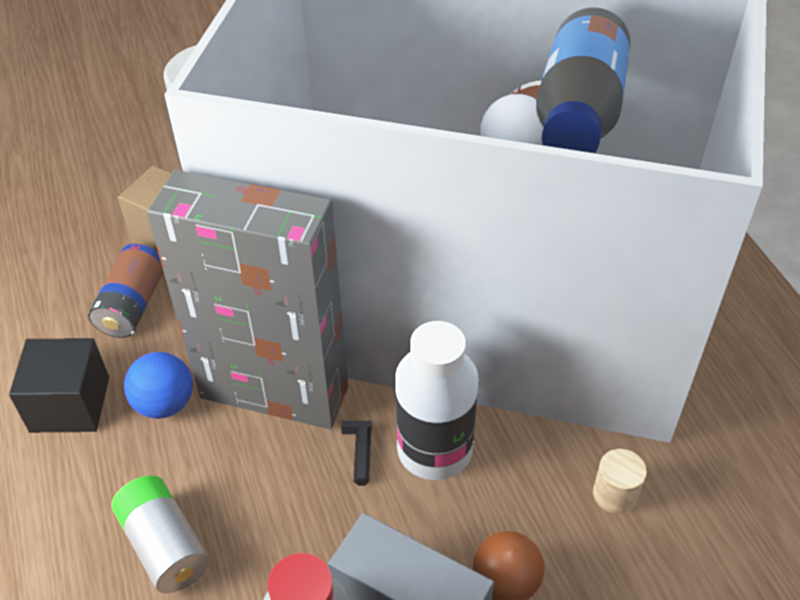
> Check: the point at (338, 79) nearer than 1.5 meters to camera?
Yes.
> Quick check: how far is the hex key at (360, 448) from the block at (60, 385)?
0.19 meters.
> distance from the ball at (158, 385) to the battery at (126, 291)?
0.09 meters.
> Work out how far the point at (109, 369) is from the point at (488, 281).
0.28 meters.
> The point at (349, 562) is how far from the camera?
0.52 meters.
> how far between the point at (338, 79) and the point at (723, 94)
0.27 meters.
